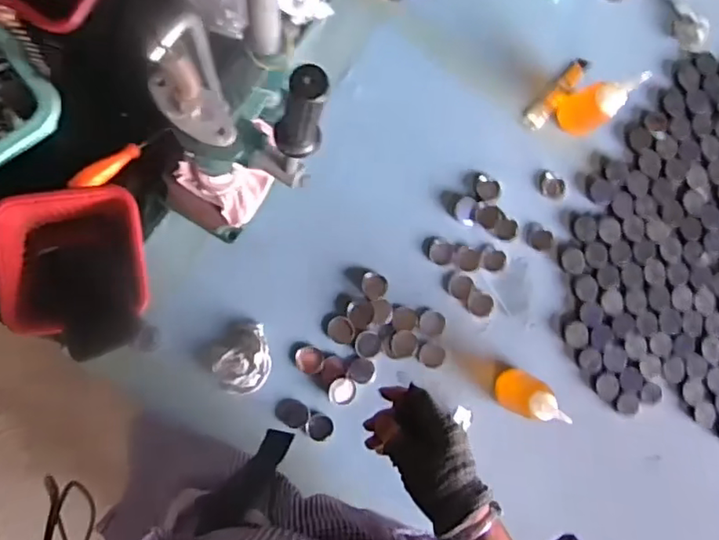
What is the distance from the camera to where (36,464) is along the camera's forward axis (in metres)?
1.39

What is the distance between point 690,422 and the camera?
0.79 metres

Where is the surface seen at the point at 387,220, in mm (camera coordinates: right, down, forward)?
(37, -63, 755)

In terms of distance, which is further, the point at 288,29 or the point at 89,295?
the point at 89,295

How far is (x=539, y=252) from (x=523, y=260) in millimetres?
24

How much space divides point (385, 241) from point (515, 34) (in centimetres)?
33.6

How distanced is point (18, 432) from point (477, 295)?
117.0 cm

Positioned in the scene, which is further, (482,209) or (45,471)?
(45,471)

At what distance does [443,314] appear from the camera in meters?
0.76

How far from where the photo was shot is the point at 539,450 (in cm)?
82.8

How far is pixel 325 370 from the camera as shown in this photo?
29.39 inches

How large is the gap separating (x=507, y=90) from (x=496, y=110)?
1.23 inches

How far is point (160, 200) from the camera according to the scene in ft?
2.36

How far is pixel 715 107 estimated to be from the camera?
0.82m

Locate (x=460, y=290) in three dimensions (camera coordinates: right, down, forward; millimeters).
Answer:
(134, 26, 769)

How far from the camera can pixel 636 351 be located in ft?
2.58

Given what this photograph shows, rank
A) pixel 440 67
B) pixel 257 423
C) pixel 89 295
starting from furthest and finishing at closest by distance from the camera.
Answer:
pixel 440 67 > pixel 257 423 > pixel 89 295

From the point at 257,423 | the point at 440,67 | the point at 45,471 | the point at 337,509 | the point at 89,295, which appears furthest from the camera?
the point at 45,471

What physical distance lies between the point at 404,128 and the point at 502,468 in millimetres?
512

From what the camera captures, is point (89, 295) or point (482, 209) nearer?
point (89, 295)

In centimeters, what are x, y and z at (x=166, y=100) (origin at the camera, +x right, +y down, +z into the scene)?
(-14.7, -12.9, 45.0)

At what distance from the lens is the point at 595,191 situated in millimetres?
790

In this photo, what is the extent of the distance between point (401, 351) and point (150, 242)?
336 mm
